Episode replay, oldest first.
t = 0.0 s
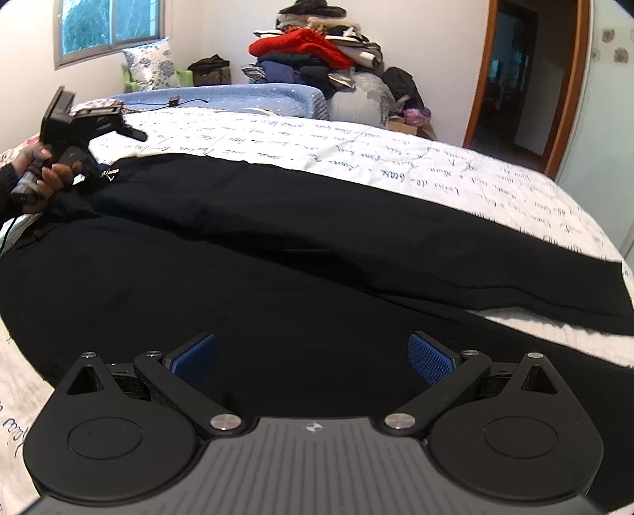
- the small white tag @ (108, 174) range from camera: 35.6 centimeters
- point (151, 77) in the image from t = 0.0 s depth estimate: 169.1 centimeters
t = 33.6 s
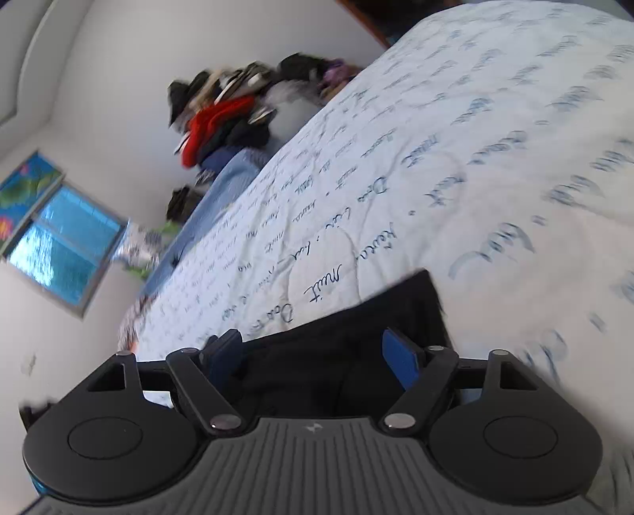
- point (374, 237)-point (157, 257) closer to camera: Point (374, 237)
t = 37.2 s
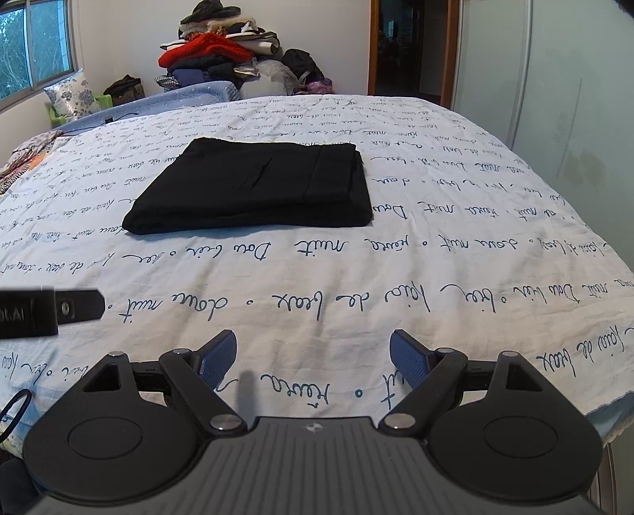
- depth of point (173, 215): 26.9 centimeters
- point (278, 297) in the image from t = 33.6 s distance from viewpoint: 30.5 centimeters
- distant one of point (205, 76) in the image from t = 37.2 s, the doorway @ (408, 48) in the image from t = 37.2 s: The doorway @ (408, 48) in the image from t = 37.2 s
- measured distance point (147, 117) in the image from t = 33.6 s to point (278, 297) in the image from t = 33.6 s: 272.5 centimeters
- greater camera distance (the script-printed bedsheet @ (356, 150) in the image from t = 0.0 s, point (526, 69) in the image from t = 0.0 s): Point (526, 69) in the image from t = 0.0 s
